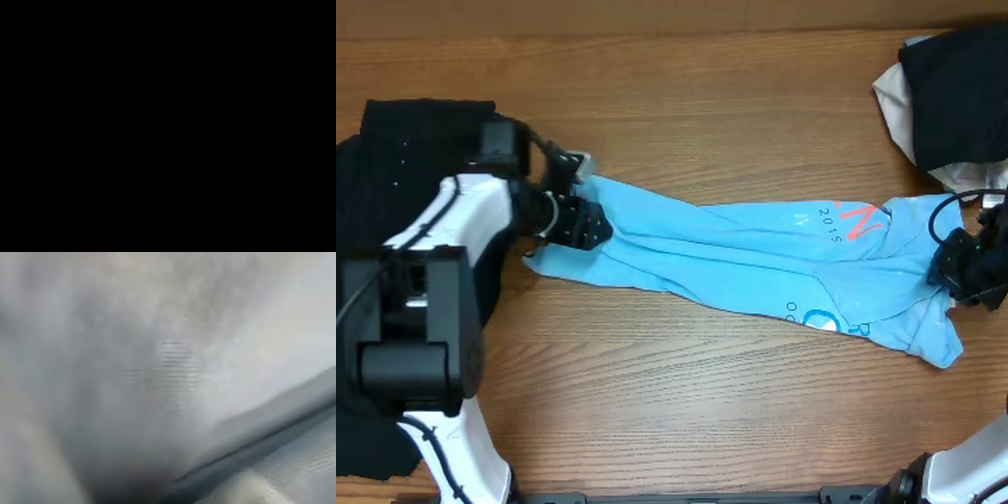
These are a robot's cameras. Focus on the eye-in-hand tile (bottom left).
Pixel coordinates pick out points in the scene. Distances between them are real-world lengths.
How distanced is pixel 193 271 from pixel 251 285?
0.050ft

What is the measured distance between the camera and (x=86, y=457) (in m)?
0.11

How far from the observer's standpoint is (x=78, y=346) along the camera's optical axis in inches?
4.18

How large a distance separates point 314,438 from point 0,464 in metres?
0.09

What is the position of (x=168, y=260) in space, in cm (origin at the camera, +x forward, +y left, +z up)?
(11.6, 0.0, 2.6)

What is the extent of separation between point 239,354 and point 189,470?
29 mm

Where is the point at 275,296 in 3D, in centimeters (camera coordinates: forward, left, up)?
(13.1, -2.4, 1.9)

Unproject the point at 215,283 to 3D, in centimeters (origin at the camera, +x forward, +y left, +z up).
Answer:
(12.2, -1.0, 2.1)

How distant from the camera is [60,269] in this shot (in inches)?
4.01

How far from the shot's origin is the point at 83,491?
0.11m

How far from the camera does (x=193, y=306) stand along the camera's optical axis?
119 mm

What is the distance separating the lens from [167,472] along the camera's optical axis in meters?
0.12

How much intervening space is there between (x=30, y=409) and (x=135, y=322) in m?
0.03

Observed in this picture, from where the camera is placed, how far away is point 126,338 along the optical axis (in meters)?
0.11

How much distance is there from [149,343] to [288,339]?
0.04 meters

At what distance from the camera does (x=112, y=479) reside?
0.12 m

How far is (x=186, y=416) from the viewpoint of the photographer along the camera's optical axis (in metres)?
0.12
